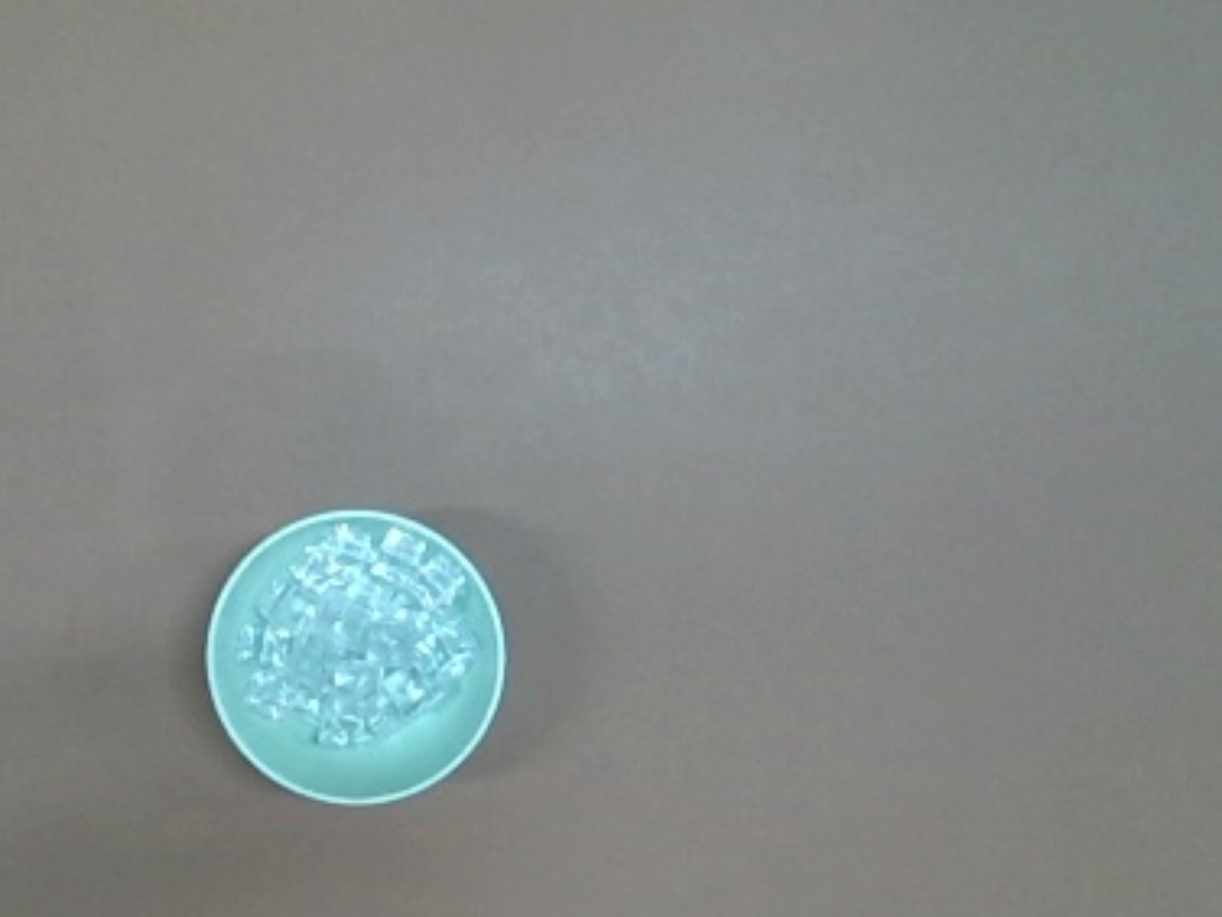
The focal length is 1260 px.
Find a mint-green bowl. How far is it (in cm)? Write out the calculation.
Pixel: (394, 769)
Edges: (206, 658), (505, 658)
Span in pixels = 505 − 206 = 299 px
Physical span ≈ 13.7 cm
Distance = focal length × physical span / span in pixels = 1260 × 13.7 / 299 = 57.7 cm
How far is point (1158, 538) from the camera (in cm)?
62.4
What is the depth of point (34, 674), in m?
0.619
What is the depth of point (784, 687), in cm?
62.9
